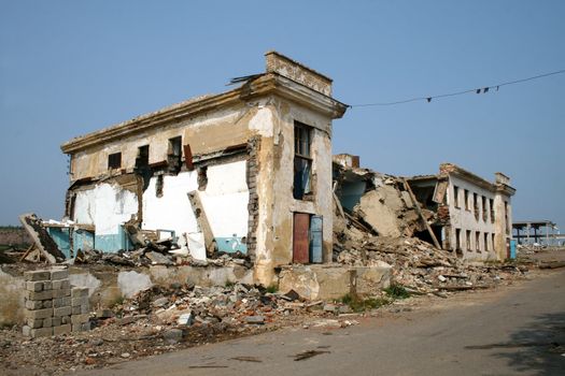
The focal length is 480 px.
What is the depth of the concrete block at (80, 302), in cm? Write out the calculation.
Endpoints: (71, 302), (89, 300)
Physical span ≈ 35.1 cm
Span in pixels = √((89 − 71)² + (302 − 300)²) = 18 px
Depth = focal length × physical span / span in pixels = 480 × 35.1 / 18 = 936.0 cm
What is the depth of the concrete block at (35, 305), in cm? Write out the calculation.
Endpoints: (25, 304), (43, 304)
Physical span ≈ 34.3 cm
Span in pixels = 43 − 25 = 18 px
Depth = focal length × physical span / span in pixels = 480 × 34.3 / 18 = 914.7 cm
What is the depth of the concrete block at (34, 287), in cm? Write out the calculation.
Endpoints: (25, 286), (43, 287)
Physical span ≈ 32.9 cm
Span in pixels = √((43 − 25)² + (287 − 286)²) = 18 px
Depth = focal length × physical span / span in pixels = 480 × 32.9 / 18 = 877.3 cm
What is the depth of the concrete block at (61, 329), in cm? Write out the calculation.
Endpoints: (53, 331), (71, 328)
Physical span ≈ 36.1 cm
Span in pixels = √((71 − 53)² + (331 − 328)²) = 18 px
Depth = focal length × physical span / span in pixels = 480 × 36.1 / 18 = 962.7 cm
